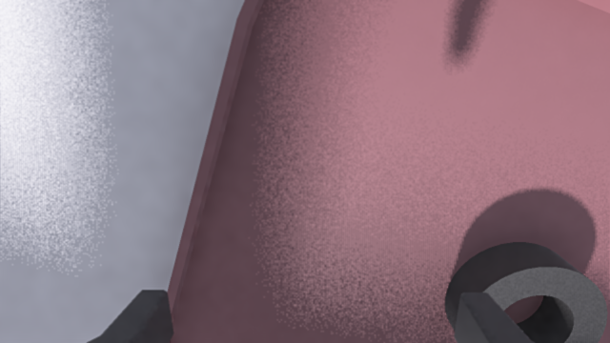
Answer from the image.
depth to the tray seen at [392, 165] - 14 cm
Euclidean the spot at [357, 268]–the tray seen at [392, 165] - 5 cm
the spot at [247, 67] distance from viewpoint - 13 cm
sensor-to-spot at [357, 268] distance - 16 cm
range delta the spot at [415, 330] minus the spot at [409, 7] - 4 cm
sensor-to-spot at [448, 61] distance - 13 cm
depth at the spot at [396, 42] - 13 cm
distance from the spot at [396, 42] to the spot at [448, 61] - 2 cm
